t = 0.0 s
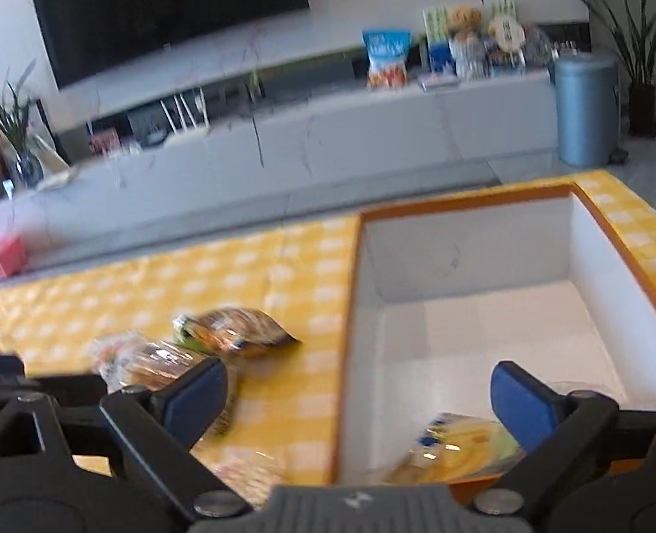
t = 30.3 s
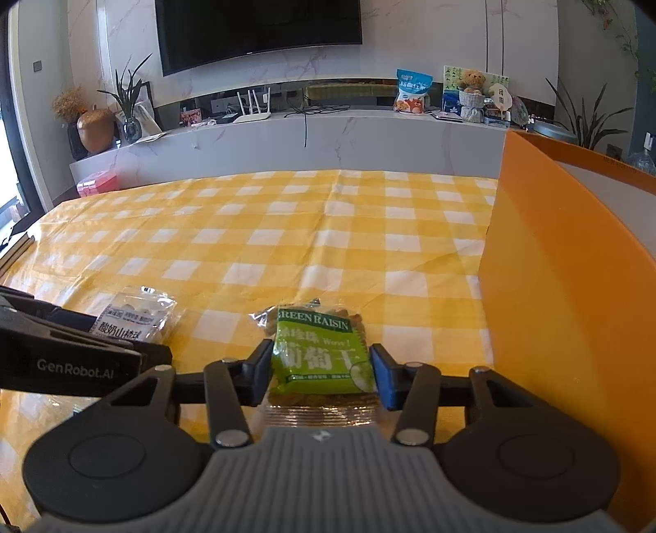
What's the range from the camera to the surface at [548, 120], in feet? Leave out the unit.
4.1
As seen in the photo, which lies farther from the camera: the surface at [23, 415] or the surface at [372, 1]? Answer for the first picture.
surface at [372, 1]
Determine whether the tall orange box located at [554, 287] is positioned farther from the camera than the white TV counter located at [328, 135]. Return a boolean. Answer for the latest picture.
false
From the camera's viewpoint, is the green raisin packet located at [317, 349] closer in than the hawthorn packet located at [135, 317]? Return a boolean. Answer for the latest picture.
true
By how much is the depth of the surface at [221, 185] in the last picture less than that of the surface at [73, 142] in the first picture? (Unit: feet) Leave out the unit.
5.4
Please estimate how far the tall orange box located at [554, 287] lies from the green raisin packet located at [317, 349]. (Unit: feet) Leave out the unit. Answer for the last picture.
0.3
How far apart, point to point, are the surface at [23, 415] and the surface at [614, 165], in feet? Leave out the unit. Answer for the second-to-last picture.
6.0
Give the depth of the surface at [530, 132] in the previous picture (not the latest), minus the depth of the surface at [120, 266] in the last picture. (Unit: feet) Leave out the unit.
4.6
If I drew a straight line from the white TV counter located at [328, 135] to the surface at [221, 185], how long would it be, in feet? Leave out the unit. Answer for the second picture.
3.8
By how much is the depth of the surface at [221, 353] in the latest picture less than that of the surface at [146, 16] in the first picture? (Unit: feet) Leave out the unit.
4.8
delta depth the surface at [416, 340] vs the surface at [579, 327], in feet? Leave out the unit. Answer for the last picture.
0.3
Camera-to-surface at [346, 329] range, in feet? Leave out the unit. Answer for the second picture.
0.4
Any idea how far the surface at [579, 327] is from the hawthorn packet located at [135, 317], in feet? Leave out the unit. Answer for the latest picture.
0.7
